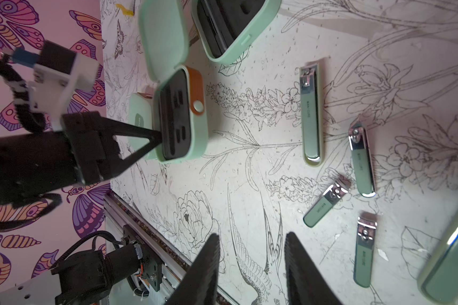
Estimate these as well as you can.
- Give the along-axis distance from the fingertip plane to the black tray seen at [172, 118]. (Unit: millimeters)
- 161mm
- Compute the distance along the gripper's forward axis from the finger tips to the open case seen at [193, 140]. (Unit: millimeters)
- 120mm
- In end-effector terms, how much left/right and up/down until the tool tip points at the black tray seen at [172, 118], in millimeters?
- 106mm left, then 8mm up
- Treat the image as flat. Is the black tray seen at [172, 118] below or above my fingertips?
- above
